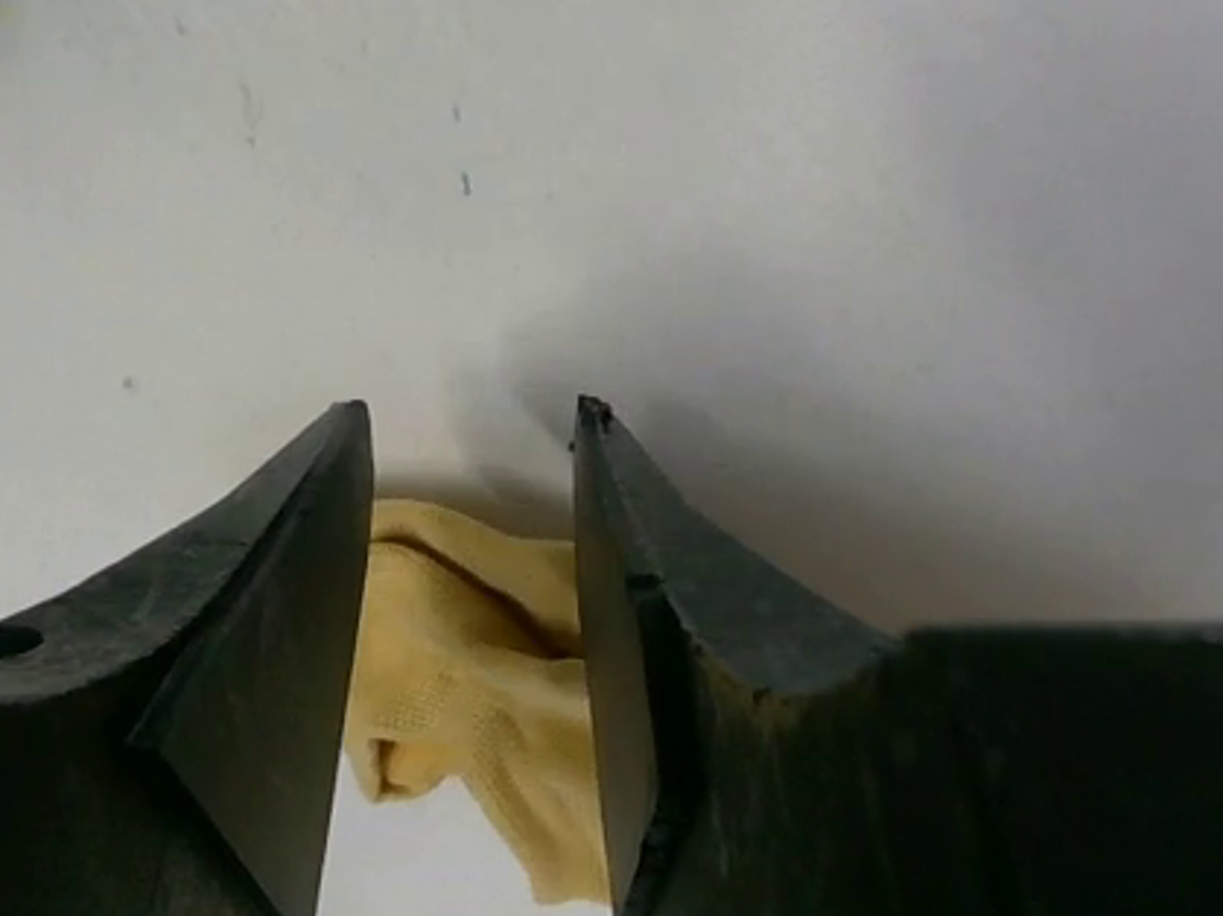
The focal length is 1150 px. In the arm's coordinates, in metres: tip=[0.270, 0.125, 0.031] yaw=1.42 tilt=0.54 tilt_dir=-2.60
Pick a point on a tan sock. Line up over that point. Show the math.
Tan sock: pixel (471, 689)
Spot straight below the gripper: (526, 354)
Error right in the image ≈ -0.002 m
Error up in the image ≈ -0.050 m
Image right, in the arm's axes = (cos(yaw), sin(yaw)) = (cos(1.42), sin(1.42)) = (0.150, 0.989)
Image up, in the arm's axes = (-sin(yaw), cos(yaw)) = (-0.989, 0.150)
Move = error right * image right + error up * image up = -0.002 * (0.150, 0.989) + (-0.050) * (-0.989, 0.150) = (0.049, -0.009) m
Target = tip + move = (0.270, 0.125) + (0.049, -0.009) = (0.319, 0.116) m
Length of the move = sqrt(0.049^2 + (-0.009)^2) = 0.050 m
Lined up already (within 0.02 m)? 0.050 >= 0.02, so no
